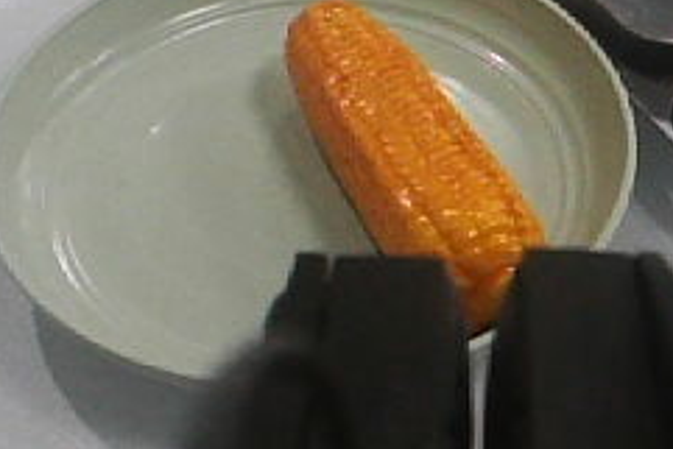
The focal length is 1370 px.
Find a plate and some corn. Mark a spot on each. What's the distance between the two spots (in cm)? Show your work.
Plate: pixel (157, 182), depth ≈ 42.7 cm
Corn: pixel (431, 193), depth ≈ 37.6 cm
Gap in the image plane ≈ 8.7 cm
Depth gap = 42.7 - 37.6 = 5.1 cm
Straight-line distance = sqrt(gap in the image plane^2 + depth gap^2) = sqrt(8.7^2 + 5.1^2) = 10.1 cm
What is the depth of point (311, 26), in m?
0.437
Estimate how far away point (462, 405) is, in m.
0.094
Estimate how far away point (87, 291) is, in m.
0.389
